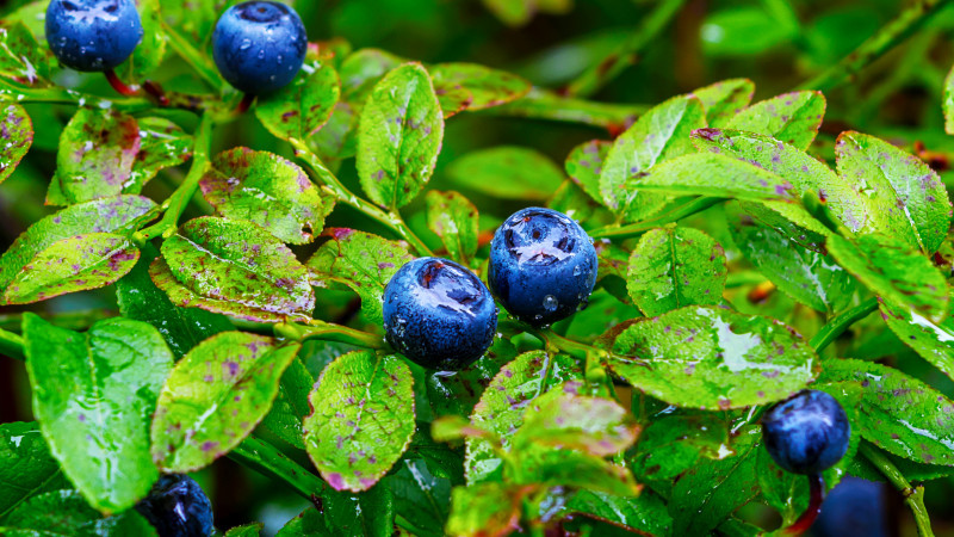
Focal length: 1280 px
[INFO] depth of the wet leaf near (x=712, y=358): 9.3 cm
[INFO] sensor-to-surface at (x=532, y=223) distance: 10.1 cm
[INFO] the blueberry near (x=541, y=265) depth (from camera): 9.9 cm
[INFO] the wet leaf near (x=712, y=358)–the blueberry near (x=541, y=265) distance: 1.5 cm
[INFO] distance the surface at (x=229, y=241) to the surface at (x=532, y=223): 2.4 cm
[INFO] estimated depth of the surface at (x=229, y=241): 10.2 cm
